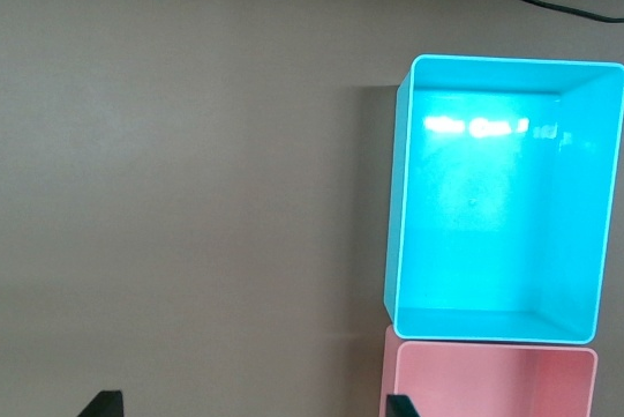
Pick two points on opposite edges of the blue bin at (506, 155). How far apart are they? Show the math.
True size: about 32.2 cm
Opposite edges: (496, 340), (514, 58)
Size in pixels = sqrt((514 - 496)^2 + (340 - 58)^2) = 283 px
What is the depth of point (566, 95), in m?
0.576
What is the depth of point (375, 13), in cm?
57.4
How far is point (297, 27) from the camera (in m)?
0.576
